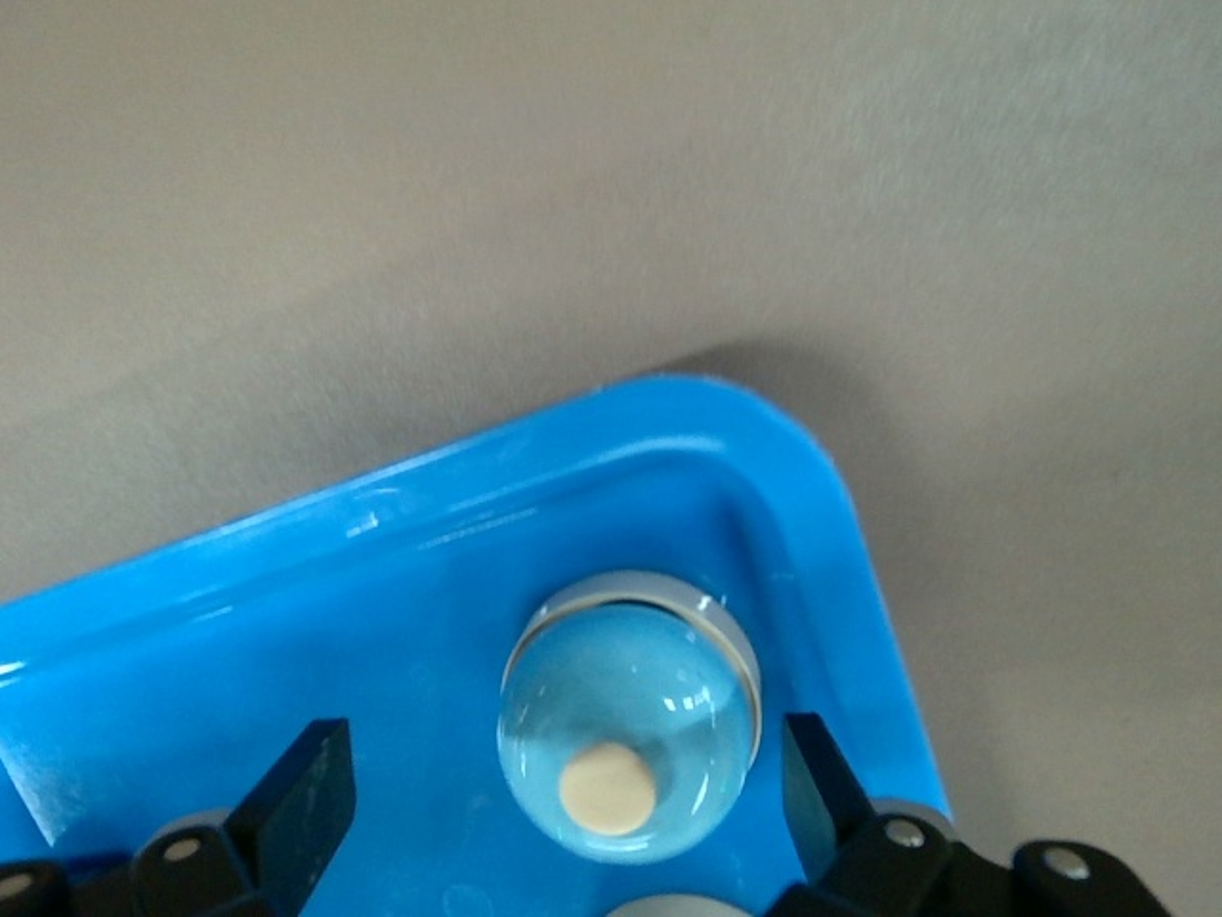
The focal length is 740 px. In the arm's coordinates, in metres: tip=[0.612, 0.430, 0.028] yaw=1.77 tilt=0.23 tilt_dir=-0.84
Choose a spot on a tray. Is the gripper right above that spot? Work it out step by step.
Tray: pixel (371, 600)
Where the gripper would land: (566, 730)
Gap right in the image ≈ -0.060 m
Gap up in the image ≈ 0.014 m
Image right, in the arm's axes = (cos(yaw), sin(yaw)) = (cos(1.77), sin(1.77)) = (-0.198, 0.980)
Image up, in the arm's axes = (-sin(yaw), cos(yaw)) = (-0.980, -0.198)
Move = gap right * image right + gap up * image up = -0.060 * (-0.198, 0.980) + 0.014 * (-0.980, -0.198) = (-0.002, -0.062) m
Target = tip + move = (0.612, 0.430) + (-0.002, -0.062) = (0.610, 0.368) m
Distance to move = sqrt((-0.002)^2 + (-0.062)^2) = 0.062 m
Lined up (within 0.02 m)? 0.062 >= 0.02, so no
